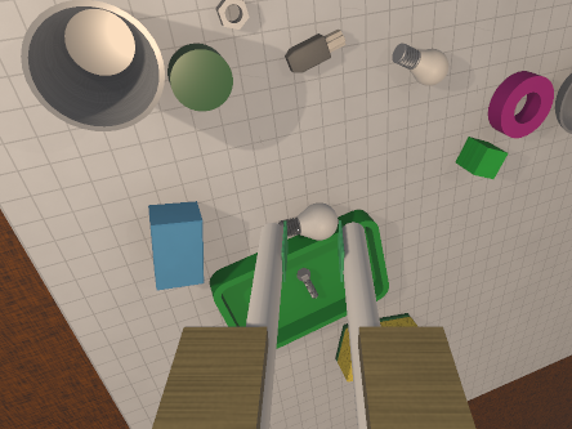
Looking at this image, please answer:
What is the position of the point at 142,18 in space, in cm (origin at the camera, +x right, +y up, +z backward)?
(-9.6, 13.2, -29.7)

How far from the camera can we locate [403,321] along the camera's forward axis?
545mm

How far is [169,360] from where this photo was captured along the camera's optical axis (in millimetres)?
470

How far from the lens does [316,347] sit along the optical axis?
1.764 feet

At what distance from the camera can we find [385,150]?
0.416 metres

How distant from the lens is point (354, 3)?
0.334 meters

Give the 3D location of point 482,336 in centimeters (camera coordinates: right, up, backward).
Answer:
(30.2, -18.7, -65.4)

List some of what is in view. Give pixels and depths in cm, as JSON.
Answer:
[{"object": "plug", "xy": [313, 50], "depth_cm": 33.1}, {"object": "bulb", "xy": [313, 222], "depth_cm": 39.6}, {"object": "nut", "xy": [241, 16], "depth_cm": 30.7}, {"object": "cup", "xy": [93, 65], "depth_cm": 29.9}, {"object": "cylinder", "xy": [200, 77], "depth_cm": 30.8}]

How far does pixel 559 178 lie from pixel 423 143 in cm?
22.4

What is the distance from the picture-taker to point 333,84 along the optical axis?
36.4 cm

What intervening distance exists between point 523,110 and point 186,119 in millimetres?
342

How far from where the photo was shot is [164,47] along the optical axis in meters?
0.310

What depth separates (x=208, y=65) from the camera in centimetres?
30.5
